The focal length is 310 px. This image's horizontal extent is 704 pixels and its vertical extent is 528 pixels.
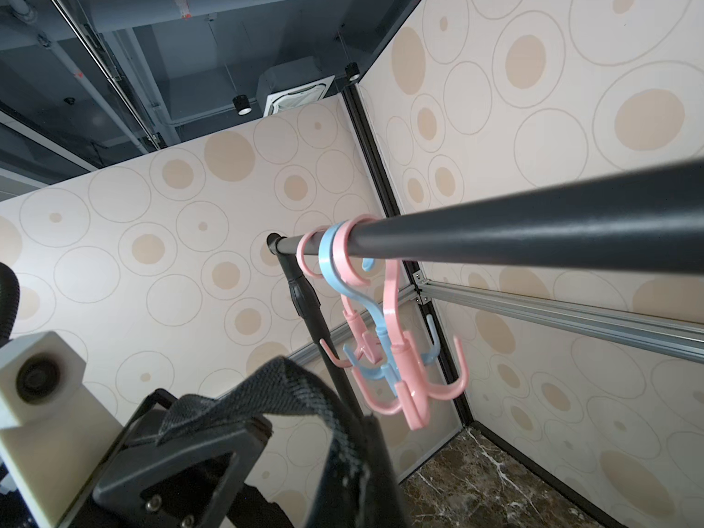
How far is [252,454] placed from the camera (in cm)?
16.0

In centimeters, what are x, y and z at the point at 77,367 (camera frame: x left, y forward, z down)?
(14.1, 16.3, 4.9)

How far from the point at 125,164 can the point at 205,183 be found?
0.473 feet

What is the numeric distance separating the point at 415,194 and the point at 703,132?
484 mm

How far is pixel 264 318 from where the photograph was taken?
73.8 cm

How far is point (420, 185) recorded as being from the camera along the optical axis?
702mm

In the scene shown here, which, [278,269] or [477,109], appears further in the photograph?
[278,269]

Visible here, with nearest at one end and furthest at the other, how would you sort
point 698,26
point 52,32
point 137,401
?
point 698,26 < point 137,401 < point 52,32

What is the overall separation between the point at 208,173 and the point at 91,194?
211 mm

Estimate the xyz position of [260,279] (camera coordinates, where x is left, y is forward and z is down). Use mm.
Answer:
(213, 731, 34)

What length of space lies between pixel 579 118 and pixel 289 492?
910 mm

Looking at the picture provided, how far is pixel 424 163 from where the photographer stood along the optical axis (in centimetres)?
65.9

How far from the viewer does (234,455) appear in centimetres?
16.4

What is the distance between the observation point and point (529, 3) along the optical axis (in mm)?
363

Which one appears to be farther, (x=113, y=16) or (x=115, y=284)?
(x=113, y=16)

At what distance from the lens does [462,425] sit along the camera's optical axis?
0.95 metres

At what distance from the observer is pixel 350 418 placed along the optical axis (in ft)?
0.30

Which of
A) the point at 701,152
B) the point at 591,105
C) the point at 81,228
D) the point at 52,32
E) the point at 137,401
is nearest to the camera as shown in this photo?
the point at 701,152

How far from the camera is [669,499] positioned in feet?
1.60

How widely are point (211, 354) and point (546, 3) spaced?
794 mm

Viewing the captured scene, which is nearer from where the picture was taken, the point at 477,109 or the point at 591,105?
the point at 591,105

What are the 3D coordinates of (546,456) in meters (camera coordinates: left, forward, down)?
(-0.449, 0.713, 0.414)

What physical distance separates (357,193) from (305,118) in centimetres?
21.2
